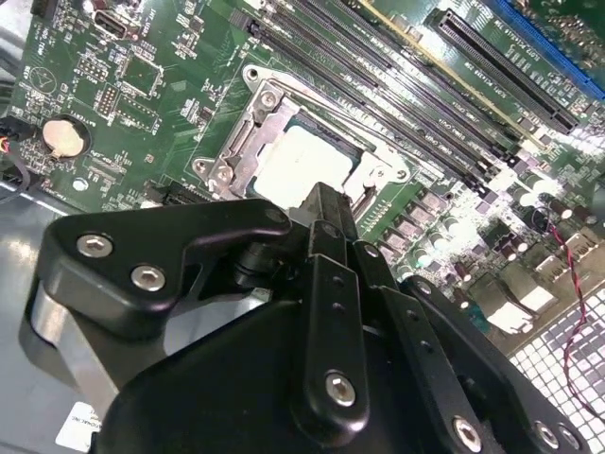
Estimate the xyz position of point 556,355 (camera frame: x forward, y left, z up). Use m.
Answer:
(0.204, -0.141, -0.072)

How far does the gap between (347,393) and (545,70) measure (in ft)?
0.640

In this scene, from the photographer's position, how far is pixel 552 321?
0.215 metres

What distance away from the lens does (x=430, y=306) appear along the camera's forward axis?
109 millimetres

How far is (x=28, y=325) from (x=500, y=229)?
0.751ft

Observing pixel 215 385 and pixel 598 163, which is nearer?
pixel 215 385

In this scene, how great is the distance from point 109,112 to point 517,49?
0.672ft

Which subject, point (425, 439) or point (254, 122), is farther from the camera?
point (254, 122)

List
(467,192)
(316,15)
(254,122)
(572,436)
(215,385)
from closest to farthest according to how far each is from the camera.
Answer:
1. (215,385)
2. (572,436)
3. (316,15)
4. (254,122)
5. (467,192)

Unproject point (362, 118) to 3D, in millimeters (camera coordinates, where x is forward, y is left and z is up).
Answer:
(192, -31, 55)

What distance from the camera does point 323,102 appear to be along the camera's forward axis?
7.39 inches

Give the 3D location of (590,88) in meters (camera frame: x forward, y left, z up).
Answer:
(0.178, -0.139, 0.066)

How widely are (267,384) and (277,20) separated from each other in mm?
159

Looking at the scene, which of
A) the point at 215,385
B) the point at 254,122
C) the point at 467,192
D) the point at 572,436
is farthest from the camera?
the point at 467,192

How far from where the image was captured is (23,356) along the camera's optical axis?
14.6 cm

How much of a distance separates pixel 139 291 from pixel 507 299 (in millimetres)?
216

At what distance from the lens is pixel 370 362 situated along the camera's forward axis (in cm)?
8.2

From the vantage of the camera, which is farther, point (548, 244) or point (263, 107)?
point (548, 244)

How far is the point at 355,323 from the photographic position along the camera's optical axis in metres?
0.081

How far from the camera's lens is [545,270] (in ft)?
0.729

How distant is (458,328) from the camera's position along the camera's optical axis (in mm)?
103

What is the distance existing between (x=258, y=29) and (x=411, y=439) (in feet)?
0.516

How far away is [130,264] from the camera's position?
0.232 feet
